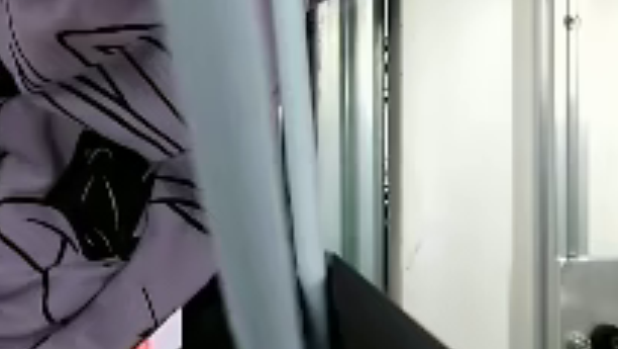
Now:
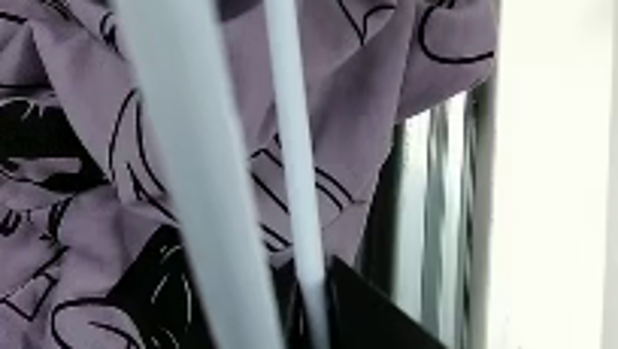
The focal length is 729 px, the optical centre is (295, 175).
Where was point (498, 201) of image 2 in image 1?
[409, 84]
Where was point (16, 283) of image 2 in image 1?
out of view
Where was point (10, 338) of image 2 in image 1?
out of view
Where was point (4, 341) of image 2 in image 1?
out of view
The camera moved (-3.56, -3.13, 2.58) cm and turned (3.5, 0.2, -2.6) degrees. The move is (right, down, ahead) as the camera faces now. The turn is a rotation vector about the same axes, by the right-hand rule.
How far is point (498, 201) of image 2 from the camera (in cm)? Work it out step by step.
Match in image 1: (409, 84)
Lens distortion: small
Without the rotation = (409, 84) rotated by (-3.5, -0.2, 2.6) degrees = (409, 134)
Shift in x = 409 − 498 = -89 px
Pixels from centre = 409 − 295 = 114 px
Depth = (focal length × move right − pixels from centre × move ahead) ÷ shift = (729 × (-3.56) − 114 × 2.58) ÷ (-89) = (-2595.24 − 294.12) ÷ (-89) = -2889.36 ÷ (-89) = 32.5 cm
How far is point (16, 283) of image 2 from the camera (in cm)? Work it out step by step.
Match in image 1: out of view, so can't triangulate
Depth by eye ≈ 26.9 cm
